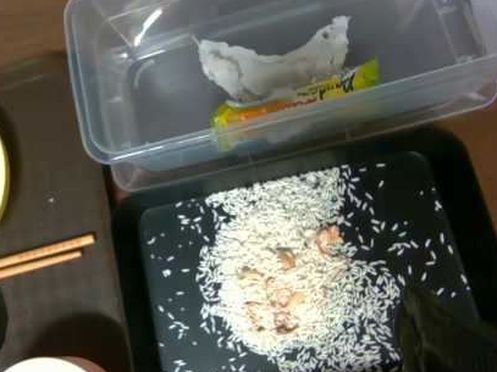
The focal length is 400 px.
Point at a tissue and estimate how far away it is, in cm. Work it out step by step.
Position in the image: (272, 59)
Edges: (204, 72), (347, 51)
Size in the image = sqrt((347 - 204)**2 + (72 - 51)**2) = 145 px
Actual size ~ 11.8 cm
Depth = focal length * actual size / size in the image = 400 * 11.8 / 145 = 32.6 cm
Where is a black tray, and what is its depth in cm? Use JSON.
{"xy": [456, 214], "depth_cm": 29.9}
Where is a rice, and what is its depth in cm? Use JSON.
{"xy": [297, 262], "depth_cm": 32.0}
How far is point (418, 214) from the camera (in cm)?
31.1
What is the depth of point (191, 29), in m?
0.359
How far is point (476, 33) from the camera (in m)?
0.315
